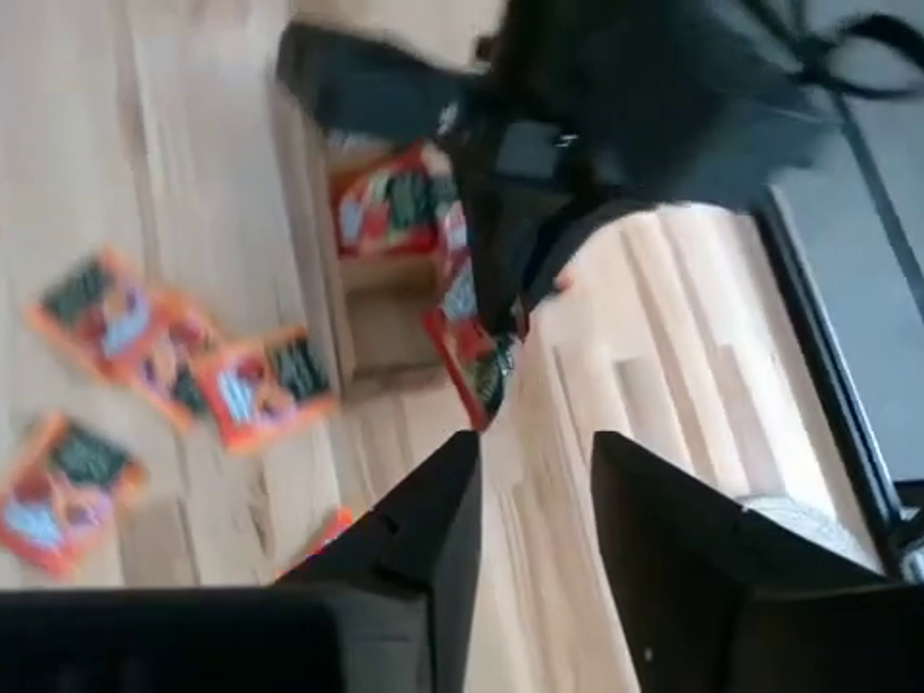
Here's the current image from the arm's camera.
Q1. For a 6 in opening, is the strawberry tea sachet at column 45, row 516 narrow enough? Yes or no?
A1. Yes.

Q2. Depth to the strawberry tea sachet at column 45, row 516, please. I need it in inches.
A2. 14.3 in.

